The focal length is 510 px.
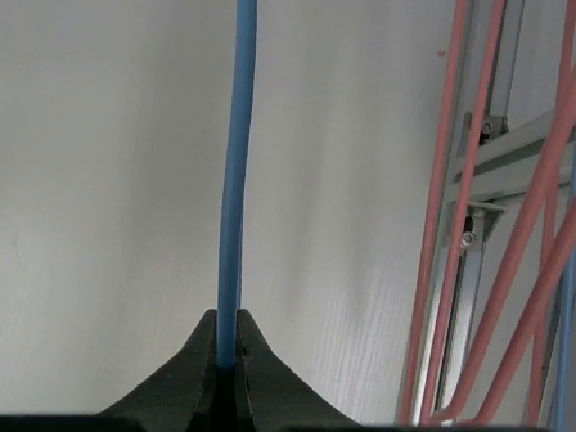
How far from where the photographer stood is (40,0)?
1.662 feet

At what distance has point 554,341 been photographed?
0.49 metres

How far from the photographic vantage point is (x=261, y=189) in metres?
0.50

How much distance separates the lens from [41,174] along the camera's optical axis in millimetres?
497

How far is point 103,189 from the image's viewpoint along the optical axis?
1.630ft

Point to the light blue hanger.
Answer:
(238, 131)

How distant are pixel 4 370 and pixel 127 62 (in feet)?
1.12

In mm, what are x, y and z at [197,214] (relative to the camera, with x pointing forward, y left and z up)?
(495, 90, 2)

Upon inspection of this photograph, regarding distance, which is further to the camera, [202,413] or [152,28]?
[152,28]

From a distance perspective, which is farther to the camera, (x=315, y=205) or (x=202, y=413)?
(x=315, y=205)

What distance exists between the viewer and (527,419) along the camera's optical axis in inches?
19.29

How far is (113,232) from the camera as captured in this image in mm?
495

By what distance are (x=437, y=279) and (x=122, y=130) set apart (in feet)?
1.12

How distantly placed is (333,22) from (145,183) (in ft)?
0.79

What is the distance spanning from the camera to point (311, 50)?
0.51 metres

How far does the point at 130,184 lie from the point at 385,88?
0.874 feet

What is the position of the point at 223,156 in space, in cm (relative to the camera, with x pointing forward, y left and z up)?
(49.9, 6.5, 5.9)

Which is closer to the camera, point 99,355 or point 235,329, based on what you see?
point 235,329
